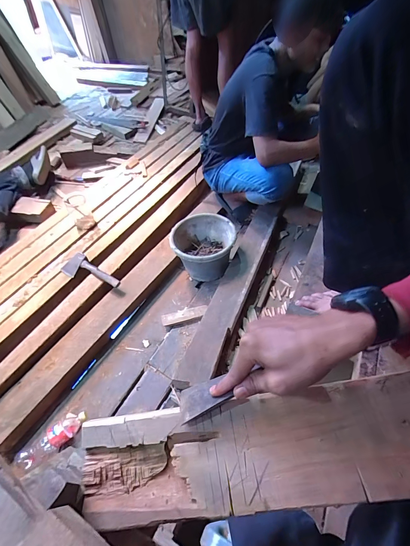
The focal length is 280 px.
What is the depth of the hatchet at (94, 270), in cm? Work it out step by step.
Opposite edges: (73, 255), (117, 288)
Actual size ≈ 23.0 cm
Size in the image = √((117 - 73)² + (288 - 255)²) = 55 px
Distance from the camera = focal length · actual size / size in the image = 280 · 23.0 / 55 = 117.1 cm
